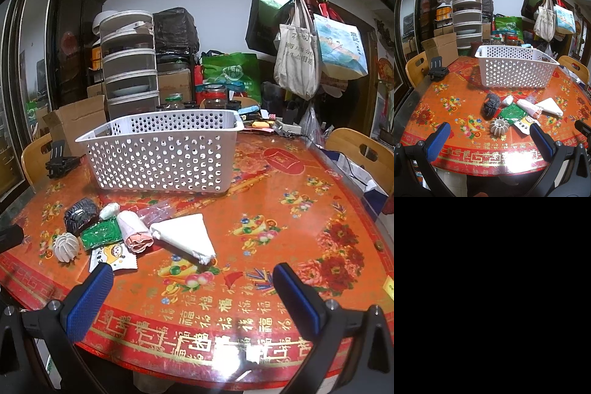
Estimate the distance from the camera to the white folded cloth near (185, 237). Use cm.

Approximately 23.5 cm

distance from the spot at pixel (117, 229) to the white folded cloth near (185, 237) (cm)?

Approximately 10.6 cm

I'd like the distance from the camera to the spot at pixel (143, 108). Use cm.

Approximately 73.9 cm

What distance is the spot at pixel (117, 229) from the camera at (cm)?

Approximately 26.1 cm

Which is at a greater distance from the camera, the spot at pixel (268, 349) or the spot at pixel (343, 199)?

The spot at pixel (343, 199)

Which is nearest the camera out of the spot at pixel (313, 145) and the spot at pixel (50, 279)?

The spot at pixel (50, 279)

